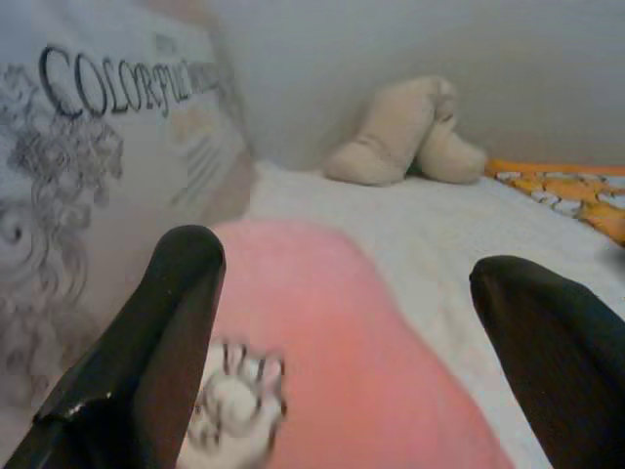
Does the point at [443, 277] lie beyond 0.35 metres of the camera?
Yes
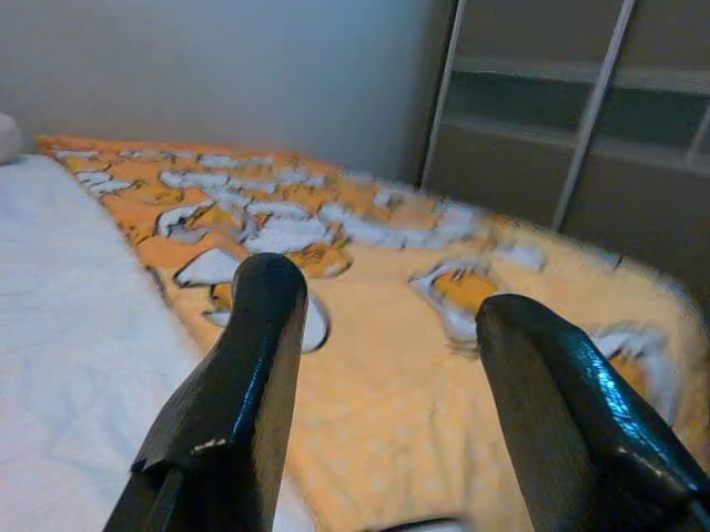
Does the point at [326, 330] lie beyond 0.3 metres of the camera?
Yes
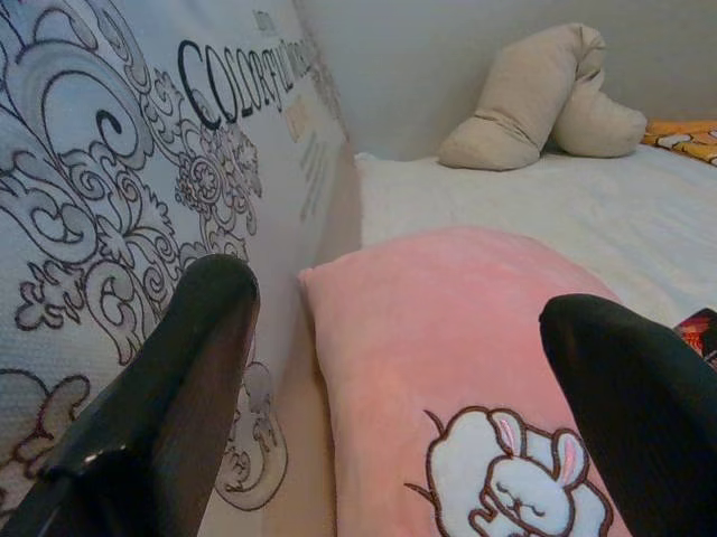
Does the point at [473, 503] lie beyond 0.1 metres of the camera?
Yes
